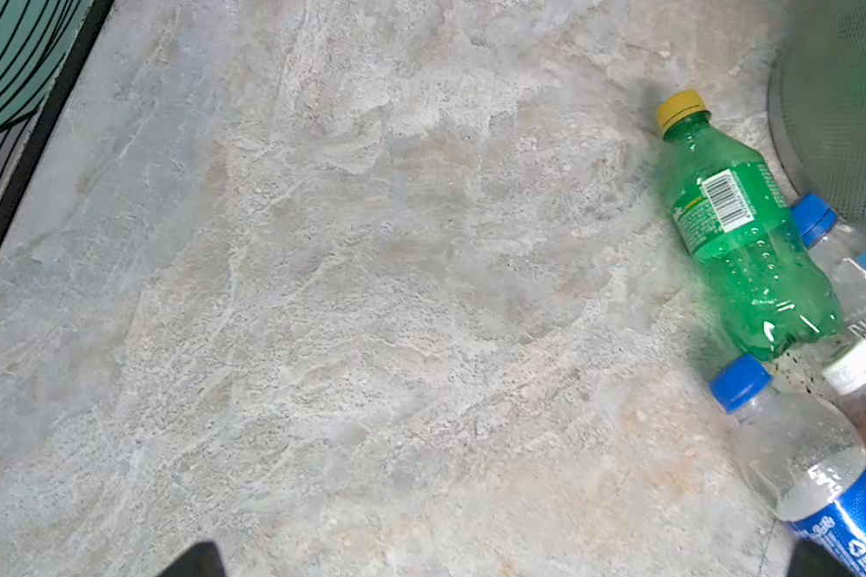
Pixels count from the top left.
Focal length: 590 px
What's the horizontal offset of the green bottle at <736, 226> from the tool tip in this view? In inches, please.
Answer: 5.2 inches to the right.
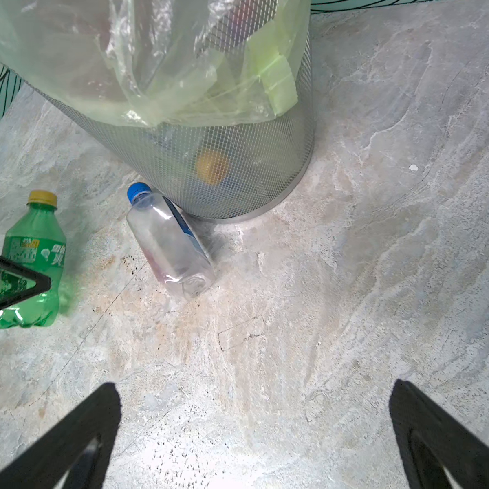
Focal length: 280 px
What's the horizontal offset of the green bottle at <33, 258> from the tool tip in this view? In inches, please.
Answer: 9.9 inches to the left.
